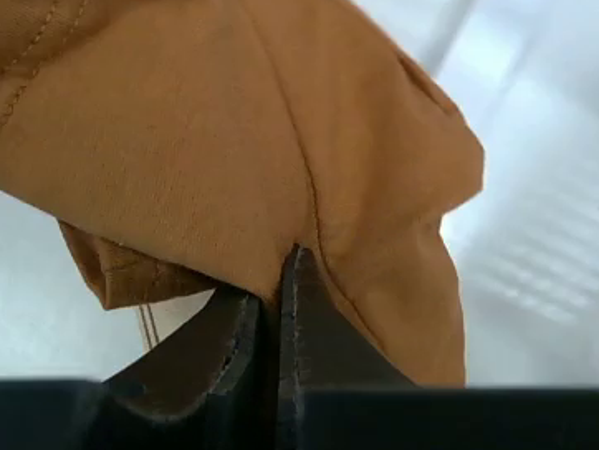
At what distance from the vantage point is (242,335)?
0.10 meters

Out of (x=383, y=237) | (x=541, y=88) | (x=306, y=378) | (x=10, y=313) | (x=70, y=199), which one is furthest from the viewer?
(x=541, y=88)

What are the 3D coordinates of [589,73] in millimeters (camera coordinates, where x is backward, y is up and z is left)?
(-307, 72, -139)

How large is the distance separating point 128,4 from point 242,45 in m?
0.02

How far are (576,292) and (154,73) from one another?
0.25 metres

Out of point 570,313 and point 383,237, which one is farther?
point 570,313

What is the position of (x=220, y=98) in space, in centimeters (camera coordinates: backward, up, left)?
(-12.5, 2.4, 1.5)

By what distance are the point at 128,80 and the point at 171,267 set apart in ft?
0.12

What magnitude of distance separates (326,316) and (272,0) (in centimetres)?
7.6

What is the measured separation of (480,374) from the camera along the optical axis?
30.1 cm

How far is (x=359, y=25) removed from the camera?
151 mm

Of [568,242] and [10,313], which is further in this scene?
[568,242]

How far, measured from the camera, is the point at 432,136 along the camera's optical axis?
0.488ft

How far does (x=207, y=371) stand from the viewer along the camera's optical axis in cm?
8.3

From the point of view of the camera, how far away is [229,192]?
12.2 centimetres

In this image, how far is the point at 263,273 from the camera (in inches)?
4.81

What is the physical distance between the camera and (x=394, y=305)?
14.9 cm

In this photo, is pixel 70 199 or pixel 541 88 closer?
pixel 70 199

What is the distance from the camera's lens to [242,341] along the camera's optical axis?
94 millimetres

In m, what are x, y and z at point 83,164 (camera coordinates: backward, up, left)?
(-0.115, 0.011, 0.038)

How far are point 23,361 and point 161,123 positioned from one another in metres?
0.20

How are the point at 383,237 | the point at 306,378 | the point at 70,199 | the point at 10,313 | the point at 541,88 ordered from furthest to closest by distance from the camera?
the point at 541,88 → the point at 10,313 → the point at 383,237 → the point at 70,199 → the point at 306,378
